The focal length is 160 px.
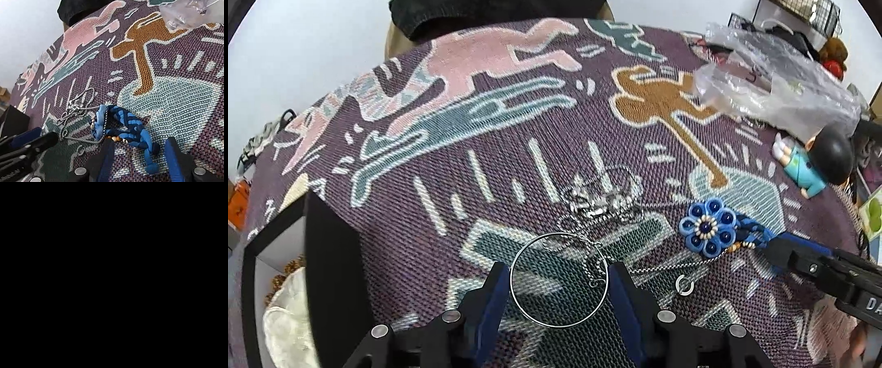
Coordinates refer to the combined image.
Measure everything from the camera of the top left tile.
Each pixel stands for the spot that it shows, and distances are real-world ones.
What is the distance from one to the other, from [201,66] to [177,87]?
36 millimetres

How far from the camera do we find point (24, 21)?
148.3 cm

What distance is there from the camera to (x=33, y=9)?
1.403 m

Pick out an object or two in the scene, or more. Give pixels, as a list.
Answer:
- cord [134, 133]

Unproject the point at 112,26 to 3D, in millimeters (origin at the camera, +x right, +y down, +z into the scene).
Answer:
(-4, -152, 344)

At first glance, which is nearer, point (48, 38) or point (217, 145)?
point (217, 145)

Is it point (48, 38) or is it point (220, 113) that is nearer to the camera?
point (220, 113)

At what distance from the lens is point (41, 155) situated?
0.219 meters

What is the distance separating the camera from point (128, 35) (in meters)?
0.268

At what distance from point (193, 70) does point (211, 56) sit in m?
0.029

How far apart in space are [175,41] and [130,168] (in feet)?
0.546

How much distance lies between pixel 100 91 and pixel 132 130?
91mm

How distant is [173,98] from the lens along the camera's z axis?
0.141m

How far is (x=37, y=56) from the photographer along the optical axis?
1.843 m

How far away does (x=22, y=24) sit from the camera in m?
1.509

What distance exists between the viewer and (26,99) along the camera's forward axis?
41.9 cm

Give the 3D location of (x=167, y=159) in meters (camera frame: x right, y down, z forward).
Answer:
(0.037, 0.047, 0.095)
